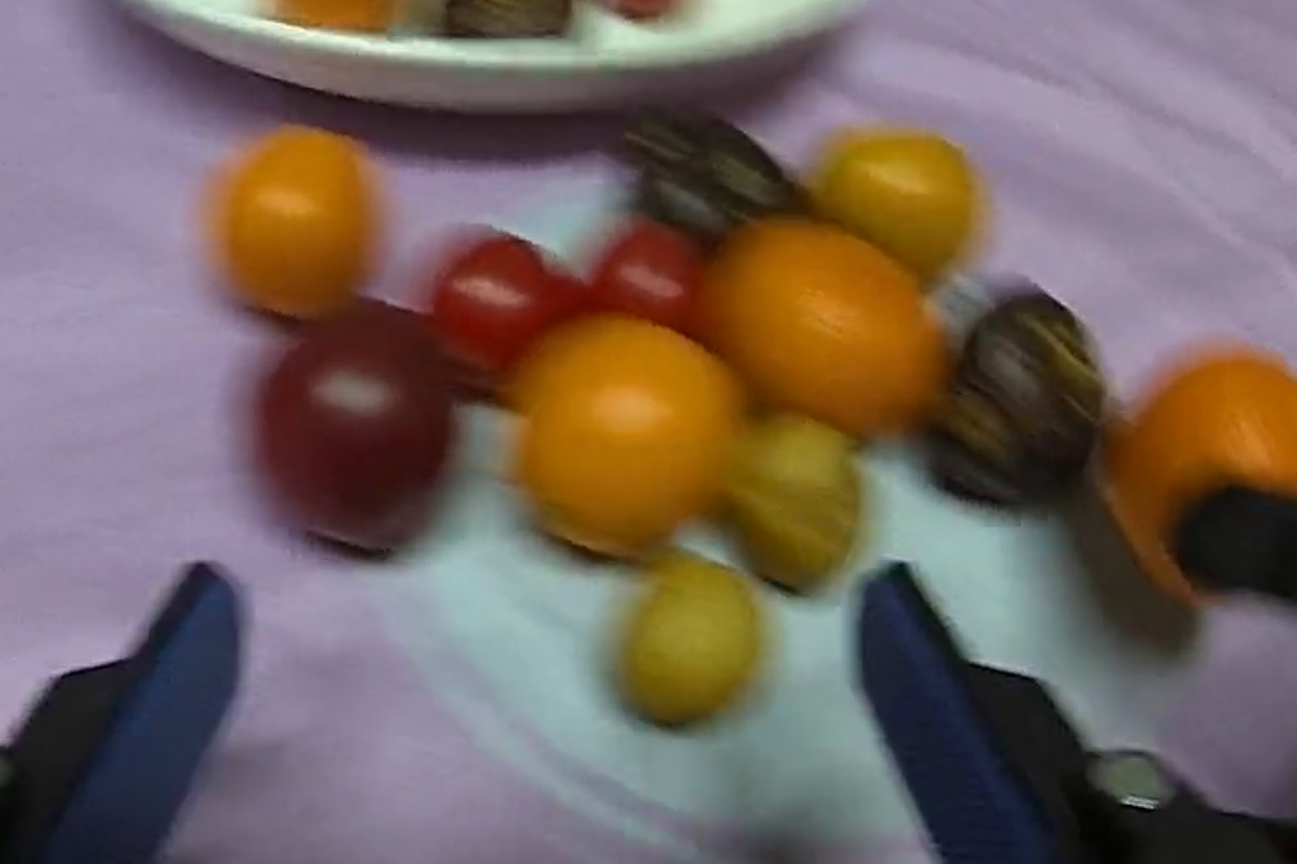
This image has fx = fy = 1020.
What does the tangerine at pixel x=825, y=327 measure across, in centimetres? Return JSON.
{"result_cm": 5}

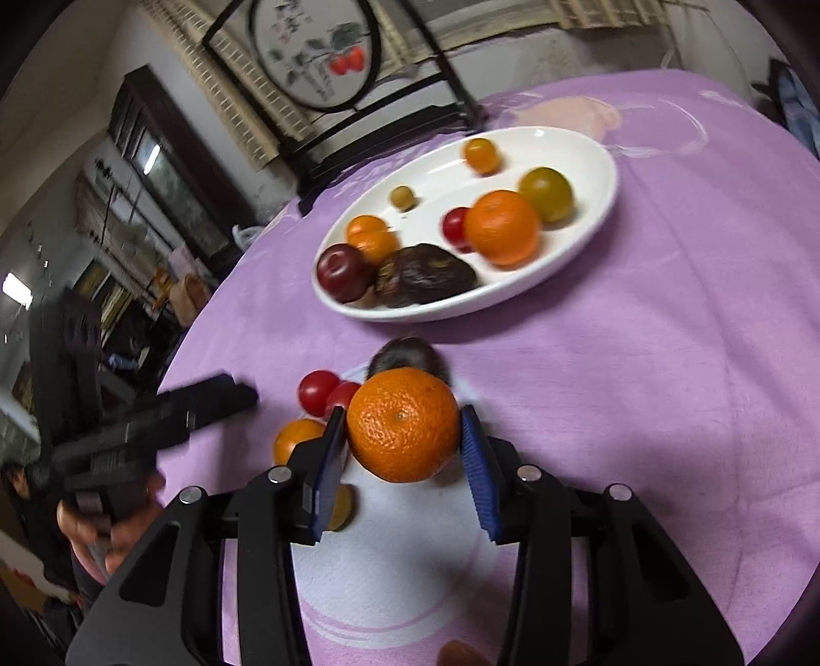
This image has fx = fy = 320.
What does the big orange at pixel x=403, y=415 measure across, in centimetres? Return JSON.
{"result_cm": 4}

